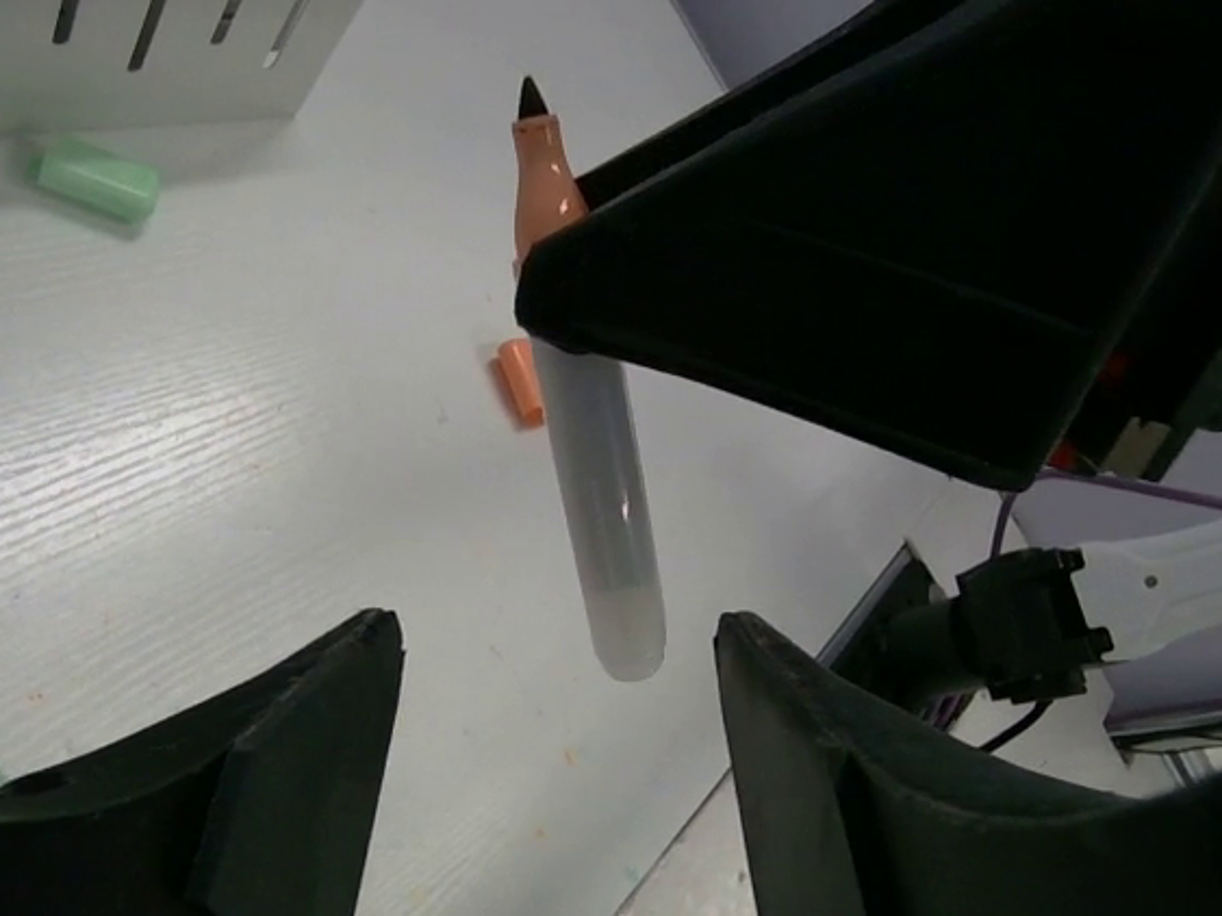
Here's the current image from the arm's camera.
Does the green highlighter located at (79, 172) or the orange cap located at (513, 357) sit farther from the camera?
The orange cap.
